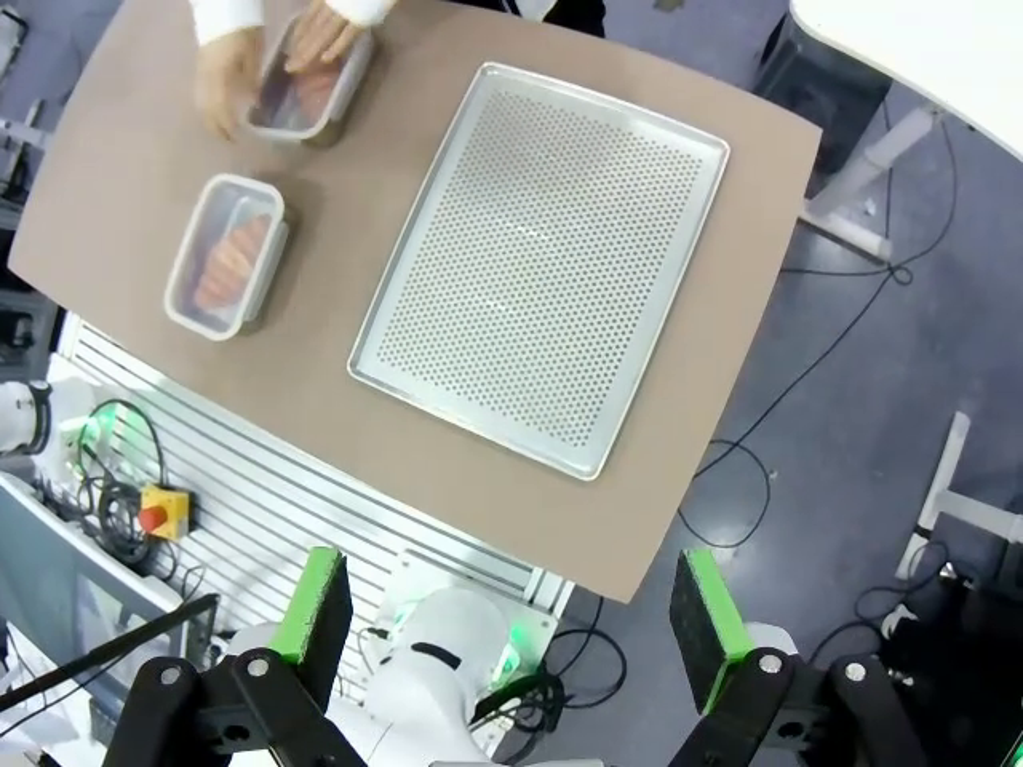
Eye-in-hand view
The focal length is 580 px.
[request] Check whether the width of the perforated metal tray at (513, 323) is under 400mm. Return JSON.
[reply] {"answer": true}
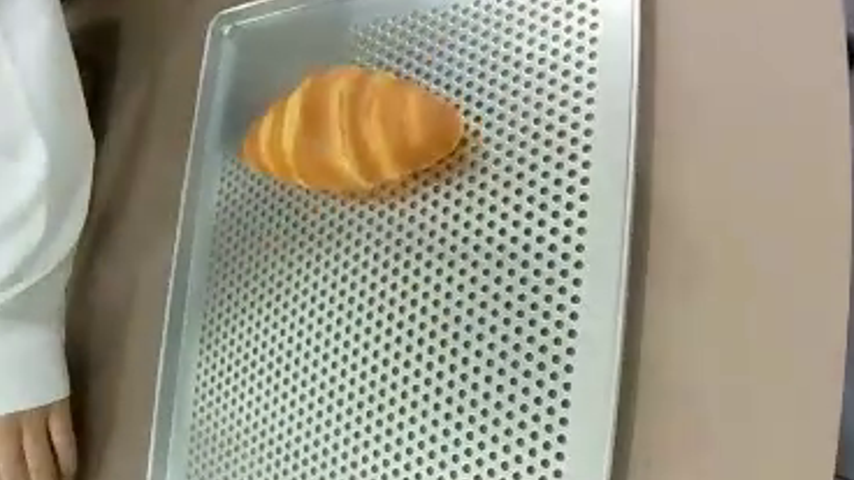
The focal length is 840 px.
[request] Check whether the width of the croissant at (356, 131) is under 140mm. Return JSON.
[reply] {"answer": true}
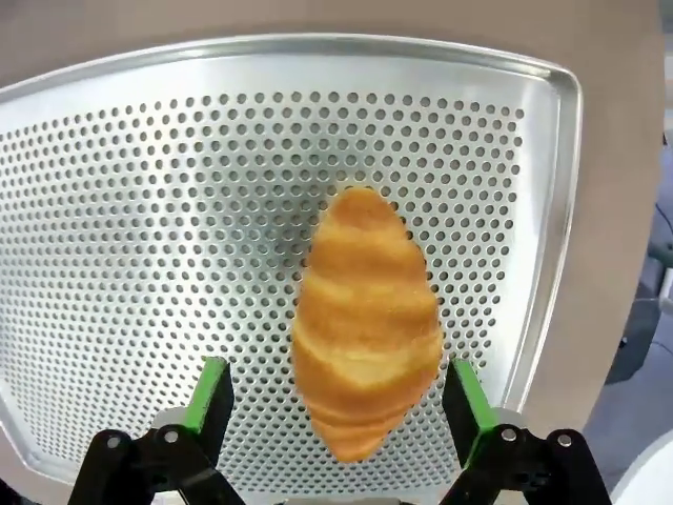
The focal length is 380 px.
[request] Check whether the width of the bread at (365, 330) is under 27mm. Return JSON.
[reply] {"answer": false}
